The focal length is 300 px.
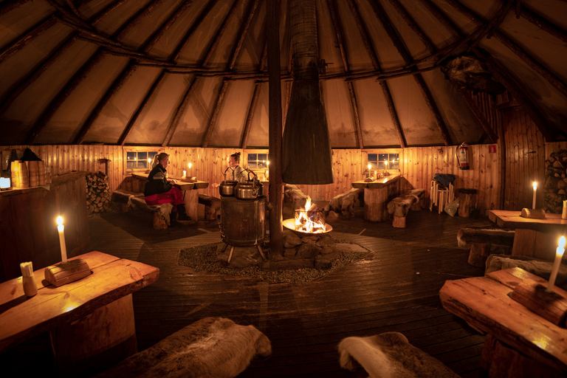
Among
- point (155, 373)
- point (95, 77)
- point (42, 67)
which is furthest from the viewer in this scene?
point (95, 77)

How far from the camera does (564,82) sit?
5.58 meters

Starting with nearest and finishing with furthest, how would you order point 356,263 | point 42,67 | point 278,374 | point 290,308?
point 278,374 < point 290,308 < point 356,263 < point 42,67

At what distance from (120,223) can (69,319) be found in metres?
6.50

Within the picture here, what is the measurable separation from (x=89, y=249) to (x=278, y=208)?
3837mm

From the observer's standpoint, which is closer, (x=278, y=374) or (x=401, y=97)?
(x=278, y=374)

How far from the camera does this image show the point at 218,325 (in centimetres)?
284

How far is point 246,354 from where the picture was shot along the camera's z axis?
263cm

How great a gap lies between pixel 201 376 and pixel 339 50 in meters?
8.50

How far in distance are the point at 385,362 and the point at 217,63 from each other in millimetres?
8500

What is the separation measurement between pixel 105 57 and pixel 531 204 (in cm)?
1103

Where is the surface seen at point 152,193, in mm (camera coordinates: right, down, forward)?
(-3046, 112, 7082)

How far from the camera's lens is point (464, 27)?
20.3ft

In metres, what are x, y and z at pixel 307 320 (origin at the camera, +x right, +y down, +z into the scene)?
(0.27, 1.48, 3.42)

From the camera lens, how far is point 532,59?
561 cm

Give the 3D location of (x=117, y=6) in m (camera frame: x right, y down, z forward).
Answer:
(-3.12, -3.44, 5.74)

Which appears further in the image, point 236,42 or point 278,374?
point 236,42

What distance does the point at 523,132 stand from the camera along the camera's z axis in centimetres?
781

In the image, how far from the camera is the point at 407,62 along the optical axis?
8031 millimetres

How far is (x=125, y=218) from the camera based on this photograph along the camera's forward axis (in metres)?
8.35

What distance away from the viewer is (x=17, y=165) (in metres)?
4.07

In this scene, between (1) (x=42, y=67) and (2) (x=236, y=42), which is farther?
(2) (x=236, y=42)

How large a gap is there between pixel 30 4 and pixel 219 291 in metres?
5.41
